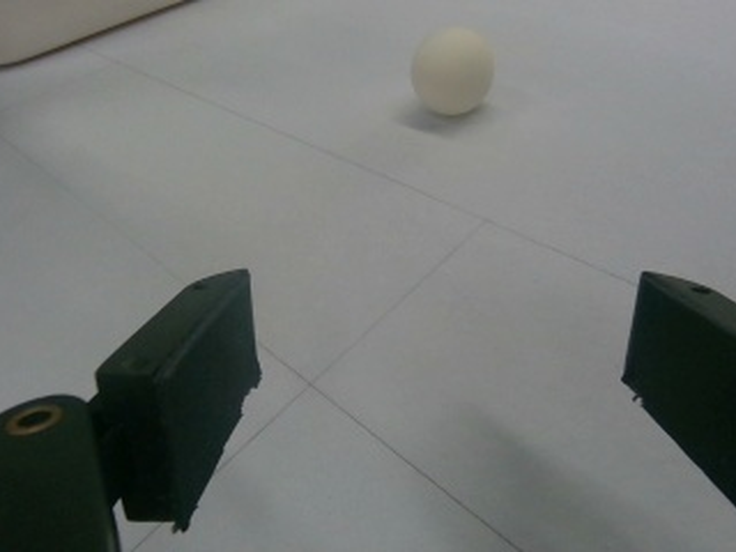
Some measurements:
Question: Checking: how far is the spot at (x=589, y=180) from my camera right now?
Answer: 0.201 meters

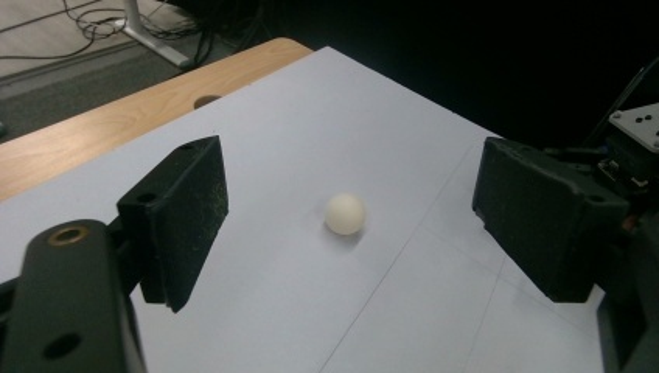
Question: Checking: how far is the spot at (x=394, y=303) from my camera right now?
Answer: 0.297 meters

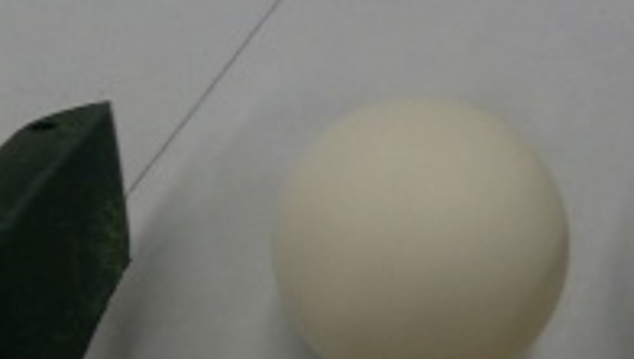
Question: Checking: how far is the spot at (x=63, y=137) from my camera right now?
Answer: 0.086 meters

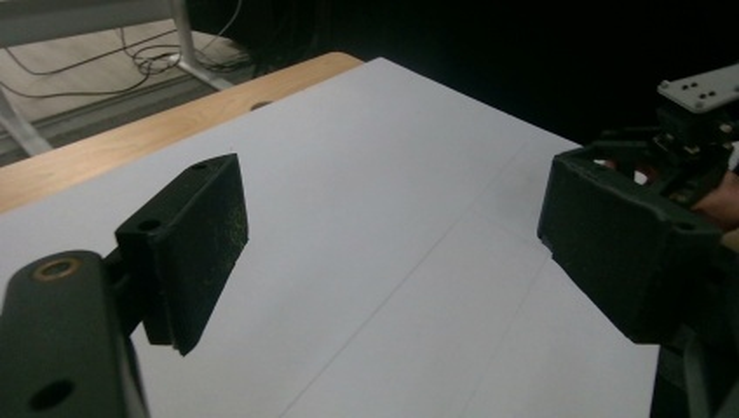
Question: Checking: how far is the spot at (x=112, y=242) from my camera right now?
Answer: 0.319 meters

